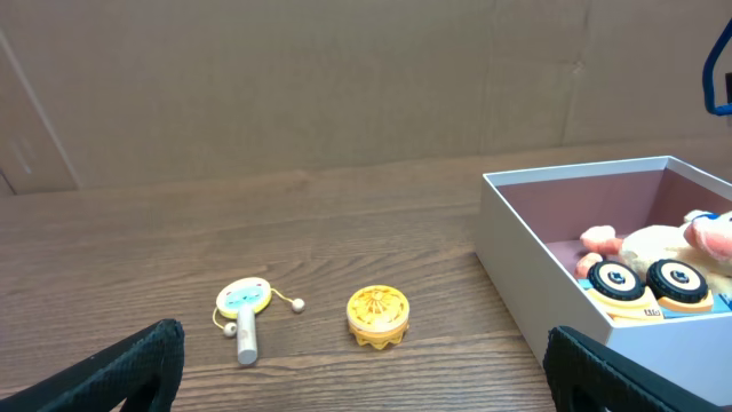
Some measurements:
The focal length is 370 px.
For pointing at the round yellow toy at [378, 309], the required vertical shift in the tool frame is down.
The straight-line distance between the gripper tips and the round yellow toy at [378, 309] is 215 mm.
